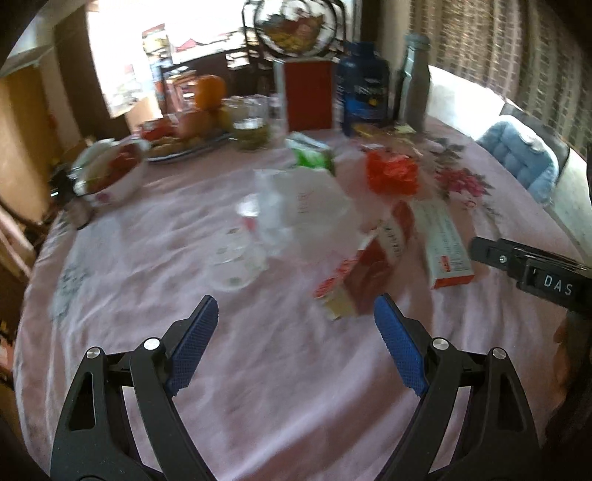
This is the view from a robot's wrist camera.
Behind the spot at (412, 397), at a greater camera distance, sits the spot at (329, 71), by 0.194 m.
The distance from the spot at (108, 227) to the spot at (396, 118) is 0.518 m.
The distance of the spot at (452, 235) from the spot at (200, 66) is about 1.208 m.
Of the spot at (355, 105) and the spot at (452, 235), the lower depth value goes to the spot at (452, 235).
